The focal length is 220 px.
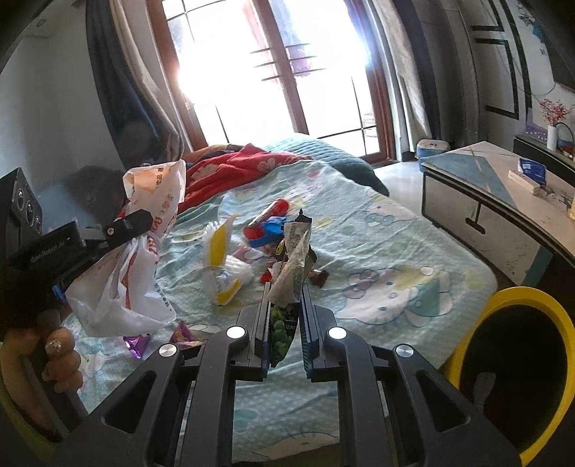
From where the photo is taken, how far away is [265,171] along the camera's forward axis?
572 mm

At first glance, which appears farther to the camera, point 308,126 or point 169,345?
point 308,126

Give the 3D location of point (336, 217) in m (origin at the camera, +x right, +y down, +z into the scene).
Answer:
(0.081, -0.031, 0.348)

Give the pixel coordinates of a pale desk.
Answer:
[478, 187]

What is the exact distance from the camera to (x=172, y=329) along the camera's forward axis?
23.9cm

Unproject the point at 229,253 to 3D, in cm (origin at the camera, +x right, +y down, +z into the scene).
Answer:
(-8.8, 2.7, 33.6)

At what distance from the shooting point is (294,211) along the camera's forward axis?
0.396 meters

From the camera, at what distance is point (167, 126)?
1079mm

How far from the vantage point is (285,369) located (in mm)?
172

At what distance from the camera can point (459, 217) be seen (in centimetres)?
66.7

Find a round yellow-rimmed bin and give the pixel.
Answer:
(521,298)

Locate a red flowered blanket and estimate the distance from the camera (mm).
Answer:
(234, 165), 594 mm

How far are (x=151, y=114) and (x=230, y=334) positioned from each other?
56.26 inches

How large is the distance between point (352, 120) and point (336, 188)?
166.7 centimetres

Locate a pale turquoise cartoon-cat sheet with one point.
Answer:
(377,252)

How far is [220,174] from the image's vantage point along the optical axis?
0.567 m

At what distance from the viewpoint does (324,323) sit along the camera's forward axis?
86mm

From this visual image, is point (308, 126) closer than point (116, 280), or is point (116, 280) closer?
point (116, 280)

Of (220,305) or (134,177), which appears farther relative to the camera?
(220,305)

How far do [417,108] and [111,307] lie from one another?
203.7 cm

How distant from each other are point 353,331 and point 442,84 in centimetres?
226.4
